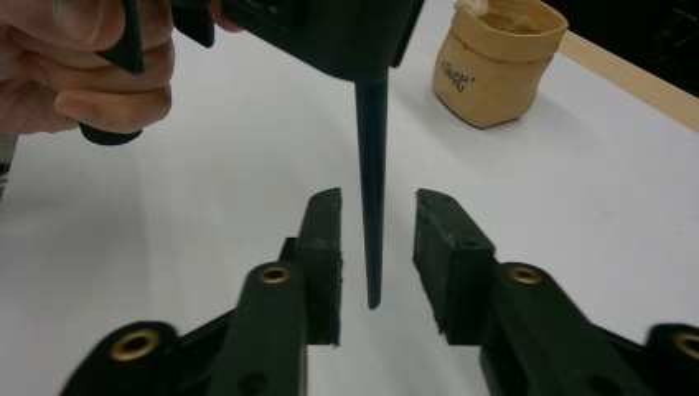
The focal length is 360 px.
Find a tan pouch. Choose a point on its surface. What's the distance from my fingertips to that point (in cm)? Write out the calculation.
Where the fingertips would meet: at (377, 218), depth ≈ 11.2 cm
Tan pouch: at (498, 50), depth ≈ 23.7 cm
Ahead = object depth - fingertip depth = 23.7 - 11.2 = 12.5 cm
Right of the fingertips ≈ 9.1 cm
Down from the fingertips ≈ -10.4 cm
Straight-line distance = √(ahead² + right² + down²) = √(12.5² + 9.1² + (-10.4)²) = 18.6 cm
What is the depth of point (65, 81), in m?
0.139
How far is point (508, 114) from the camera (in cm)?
27.7
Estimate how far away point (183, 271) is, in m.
0.192
